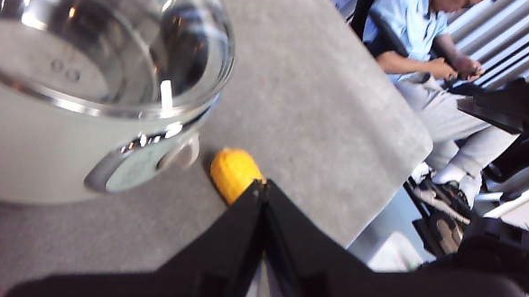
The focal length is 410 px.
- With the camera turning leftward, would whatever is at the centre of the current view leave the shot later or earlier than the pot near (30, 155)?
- Earlier
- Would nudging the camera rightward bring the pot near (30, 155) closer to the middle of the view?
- No
